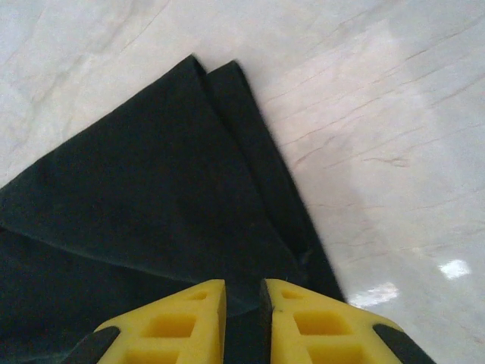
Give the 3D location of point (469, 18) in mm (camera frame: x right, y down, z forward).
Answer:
(110, -78, 141)

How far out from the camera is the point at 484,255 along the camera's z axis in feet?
0.487

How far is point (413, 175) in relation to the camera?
153mm

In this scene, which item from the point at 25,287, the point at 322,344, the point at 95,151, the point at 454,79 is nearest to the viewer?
the point at 322,344

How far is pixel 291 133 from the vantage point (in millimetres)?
168

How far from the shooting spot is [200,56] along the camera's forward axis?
17.7 centimetres

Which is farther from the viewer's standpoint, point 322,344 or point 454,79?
point 454,79

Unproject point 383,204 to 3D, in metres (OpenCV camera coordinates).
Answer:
(0.077, 0.012, 0.159)

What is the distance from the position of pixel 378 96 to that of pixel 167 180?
126mm

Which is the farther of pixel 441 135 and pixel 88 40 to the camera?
pixel 88 40

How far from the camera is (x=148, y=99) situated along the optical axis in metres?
0.172

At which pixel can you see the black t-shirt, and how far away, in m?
(152, 204), 0.184 m

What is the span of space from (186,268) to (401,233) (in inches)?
4.76

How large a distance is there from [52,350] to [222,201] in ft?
0.529

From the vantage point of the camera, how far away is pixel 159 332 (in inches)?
2.75

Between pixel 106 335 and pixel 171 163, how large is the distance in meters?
0.124

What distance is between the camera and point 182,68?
0.536 feet

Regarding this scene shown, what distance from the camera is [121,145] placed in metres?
0.182
